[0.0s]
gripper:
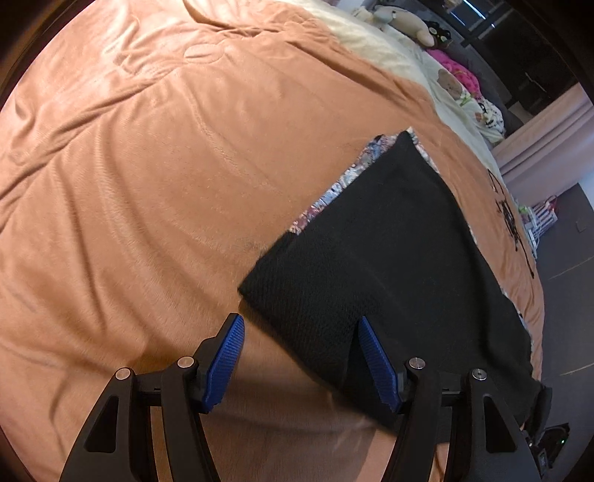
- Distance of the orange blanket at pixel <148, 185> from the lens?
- approx. 11.3cm
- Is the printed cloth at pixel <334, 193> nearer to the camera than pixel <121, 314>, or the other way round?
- pixel <121, 314>
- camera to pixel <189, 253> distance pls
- approx. 11.2cm
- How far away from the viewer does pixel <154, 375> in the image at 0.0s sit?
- approx. 6.5cm
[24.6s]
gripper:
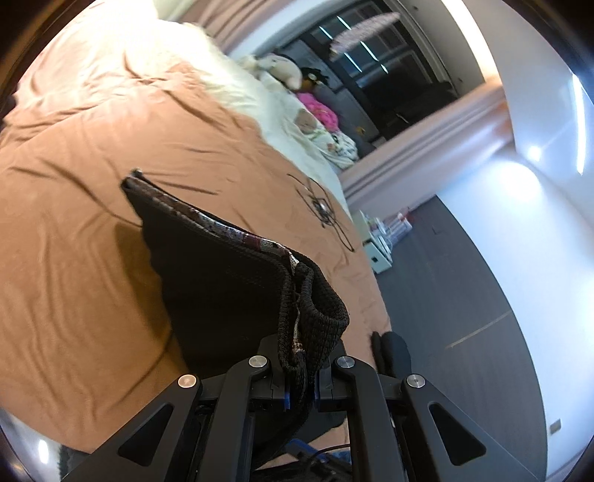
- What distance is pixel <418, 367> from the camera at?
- approx. 127.8cm
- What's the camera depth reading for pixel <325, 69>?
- approx. 169.8cm
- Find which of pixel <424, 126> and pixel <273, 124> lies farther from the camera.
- pixel <424, 126>
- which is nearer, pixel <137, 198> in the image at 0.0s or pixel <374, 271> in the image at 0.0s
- pixel <137, 198> in the image at 0.0s
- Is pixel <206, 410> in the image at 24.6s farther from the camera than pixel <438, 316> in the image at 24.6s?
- no
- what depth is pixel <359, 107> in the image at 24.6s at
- approx. 202.5cm
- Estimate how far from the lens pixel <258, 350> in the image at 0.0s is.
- approx. 11.1cm
